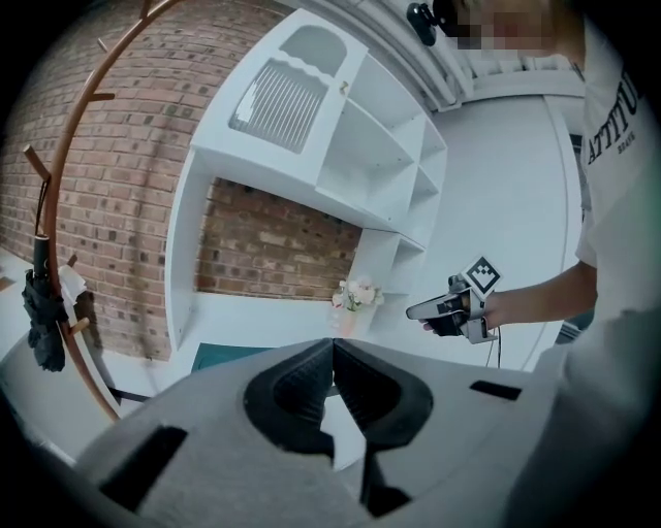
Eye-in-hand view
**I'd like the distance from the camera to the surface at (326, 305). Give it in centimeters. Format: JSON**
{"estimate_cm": 80.2}

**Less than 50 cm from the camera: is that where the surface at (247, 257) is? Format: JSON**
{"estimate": false}

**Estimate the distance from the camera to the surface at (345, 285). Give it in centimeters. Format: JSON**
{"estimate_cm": 69.6}

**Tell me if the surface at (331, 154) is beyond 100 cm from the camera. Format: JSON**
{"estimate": false}

